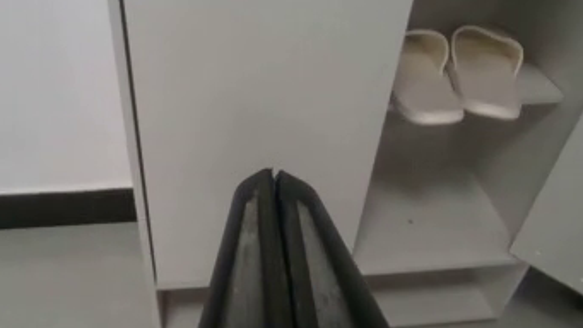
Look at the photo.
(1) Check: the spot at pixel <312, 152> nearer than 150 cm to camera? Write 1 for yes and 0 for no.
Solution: 1
